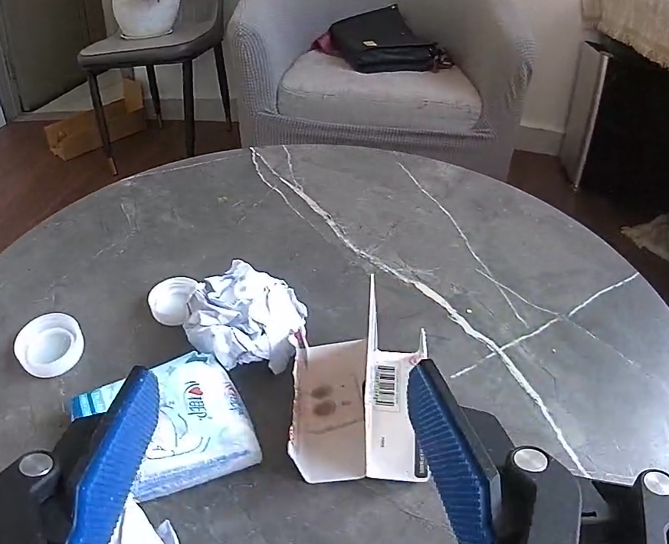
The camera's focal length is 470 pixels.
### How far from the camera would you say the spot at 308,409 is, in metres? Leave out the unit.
0.20

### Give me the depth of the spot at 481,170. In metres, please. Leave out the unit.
1.08

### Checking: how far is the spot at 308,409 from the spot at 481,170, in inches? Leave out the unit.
39

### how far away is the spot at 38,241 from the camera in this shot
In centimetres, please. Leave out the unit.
30

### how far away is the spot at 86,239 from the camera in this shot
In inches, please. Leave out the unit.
12

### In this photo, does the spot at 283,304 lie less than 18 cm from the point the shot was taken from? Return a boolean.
false

